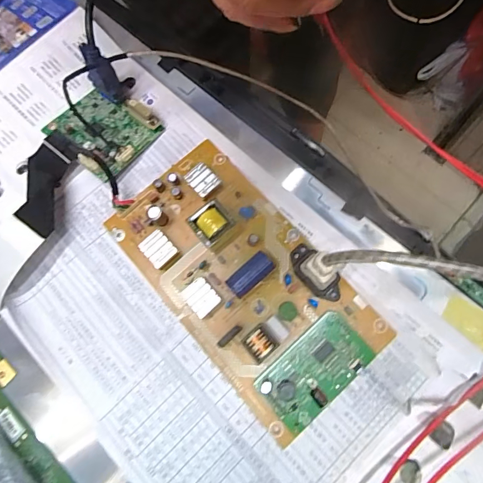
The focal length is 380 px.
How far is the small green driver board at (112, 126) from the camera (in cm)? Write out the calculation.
Opposite edges: (82, 165), (144, 104)
Actual size ≈ 7.4 cm
Size in pixels = sqrt((144 - 82)^2 + (165 - 104)^2) = 87 px
Distance from the camera = focal length * actual size / size in pixels = 380 * 7.4 / 87 = 32.3 cm
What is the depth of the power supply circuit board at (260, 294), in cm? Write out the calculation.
Opposite edges: (144, 188), (342, 392)
Actual size ≈ 21.3 cm
Size in pixels = sqrt((342 - 144)^2 + (392 - 188)^2) = 284 px
Distance from the camera = focal length * actual size / size in pixels = 380 * 21.3 / 284 = 28.5 cm
